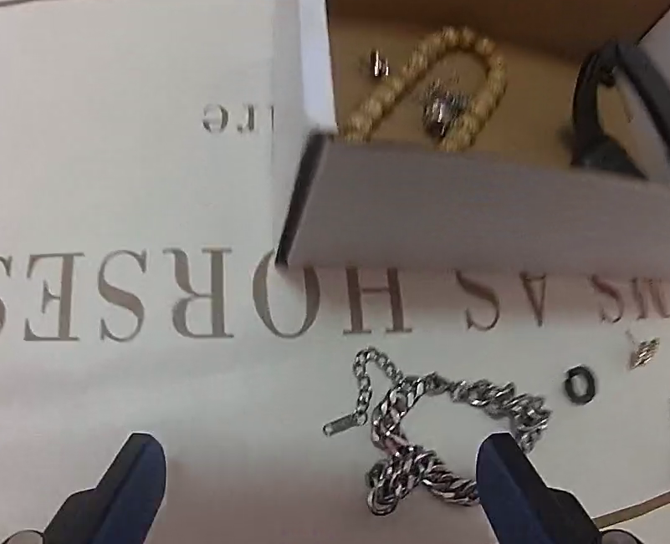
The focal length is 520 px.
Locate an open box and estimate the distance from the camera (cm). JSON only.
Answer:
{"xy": [524, 229], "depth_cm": 13.7}

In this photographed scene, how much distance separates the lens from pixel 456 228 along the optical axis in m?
0.136

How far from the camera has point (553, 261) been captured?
6.51 inches

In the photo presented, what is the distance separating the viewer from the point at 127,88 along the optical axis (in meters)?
0.170

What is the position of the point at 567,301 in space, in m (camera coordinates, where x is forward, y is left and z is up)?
(0.177, -0.086, -0.010)

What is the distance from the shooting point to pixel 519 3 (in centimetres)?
19.2

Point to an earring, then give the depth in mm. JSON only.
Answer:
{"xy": [645, 349], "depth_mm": 179}

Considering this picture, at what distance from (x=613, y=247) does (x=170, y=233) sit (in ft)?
0.474

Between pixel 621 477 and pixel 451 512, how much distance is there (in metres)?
0.073

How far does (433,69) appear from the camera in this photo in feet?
0.649

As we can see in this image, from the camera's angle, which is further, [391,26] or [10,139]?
[391,26]

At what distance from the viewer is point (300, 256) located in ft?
0.496

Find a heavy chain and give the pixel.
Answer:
[422,437]

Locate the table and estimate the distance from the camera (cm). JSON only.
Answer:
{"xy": [22, 202], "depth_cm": 14.8}

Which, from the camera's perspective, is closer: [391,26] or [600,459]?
[600,459]

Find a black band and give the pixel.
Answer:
(633, 111)

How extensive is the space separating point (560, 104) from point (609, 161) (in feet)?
0.133

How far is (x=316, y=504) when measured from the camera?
13.7cm

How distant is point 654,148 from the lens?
8.04 inches

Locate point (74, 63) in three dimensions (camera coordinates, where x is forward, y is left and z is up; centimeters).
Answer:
(16.9, 10.0, 8.3)

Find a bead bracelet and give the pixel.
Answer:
(441, 87)

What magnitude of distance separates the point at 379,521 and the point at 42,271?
0.129m
